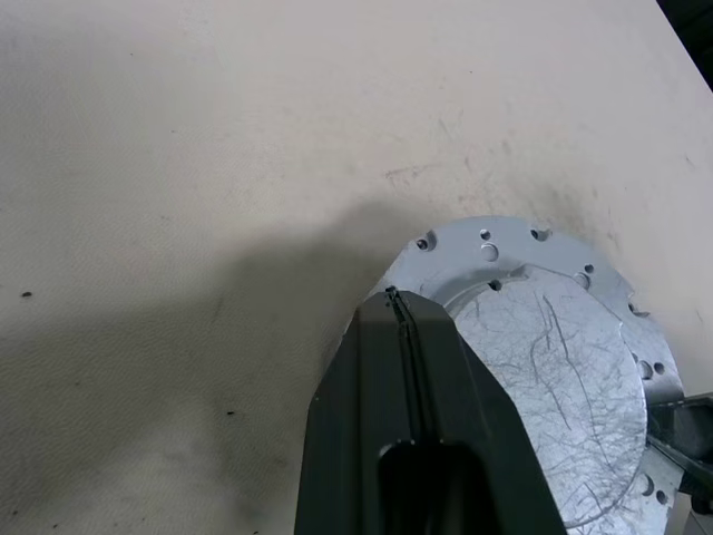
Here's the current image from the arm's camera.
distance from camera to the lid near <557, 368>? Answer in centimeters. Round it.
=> 10 centimeters.
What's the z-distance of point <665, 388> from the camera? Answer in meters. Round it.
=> 0.12 meters.
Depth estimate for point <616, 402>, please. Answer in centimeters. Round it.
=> 10 centimeters.
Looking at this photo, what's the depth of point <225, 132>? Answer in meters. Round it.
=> 0.14 meters.
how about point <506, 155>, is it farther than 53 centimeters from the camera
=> No.
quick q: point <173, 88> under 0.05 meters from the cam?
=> No.
